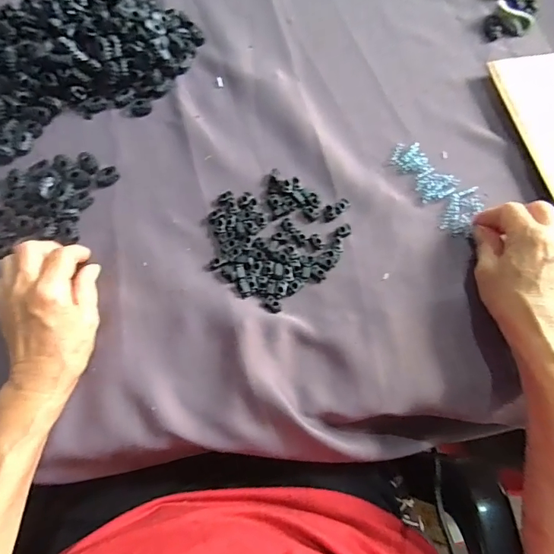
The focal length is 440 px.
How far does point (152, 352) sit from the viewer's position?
1.134 ft

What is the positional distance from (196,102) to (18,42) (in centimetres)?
19.8

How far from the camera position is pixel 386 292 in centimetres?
38.8

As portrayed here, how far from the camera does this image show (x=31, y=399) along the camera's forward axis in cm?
29.4

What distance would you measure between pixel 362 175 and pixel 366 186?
0.01 meters

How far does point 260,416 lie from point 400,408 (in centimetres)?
11.1

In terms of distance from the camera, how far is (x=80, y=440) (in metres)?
0.32

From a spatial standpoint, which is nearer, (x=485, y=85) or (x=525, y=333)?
(x=525, y=333)

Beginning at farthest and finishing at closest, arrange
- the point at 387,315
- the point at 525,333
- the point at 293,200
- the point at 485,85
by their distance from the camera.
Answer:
the point at 485,85
the point at 293,200
the point at 387,315
the point at 525,333

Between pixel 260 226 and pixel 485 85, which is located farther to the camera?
pixel 485 85

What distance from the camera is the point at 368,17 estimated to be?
1.687 feet

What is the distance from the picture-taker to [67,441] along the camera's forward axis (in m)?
0.32

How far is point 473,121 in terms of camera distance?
479mm

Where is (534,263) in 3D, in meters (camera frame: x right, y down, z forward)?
(0.190, -0.010, 0.347)

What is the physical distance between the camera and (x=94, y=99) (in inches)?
17.52

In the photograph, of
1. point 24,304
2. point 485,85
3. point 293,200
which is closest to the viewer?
point 24,304

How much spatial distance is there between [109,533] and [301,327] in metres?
0.22

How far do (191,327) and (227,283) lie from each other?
2.04 inches

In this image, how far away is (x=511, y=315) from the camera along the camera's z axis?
34.9 cm

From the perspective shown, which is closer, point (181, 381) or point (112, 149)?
point (181, 381)

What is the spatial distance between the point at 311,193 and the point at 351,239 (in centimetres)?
5.8

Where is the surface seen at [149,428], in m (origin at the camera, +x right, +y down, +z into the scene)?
(-0.100, 0.118, 0.331)

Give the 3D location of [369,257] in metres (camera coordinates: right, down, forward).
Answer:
(0.081, -0.017, 0.403)
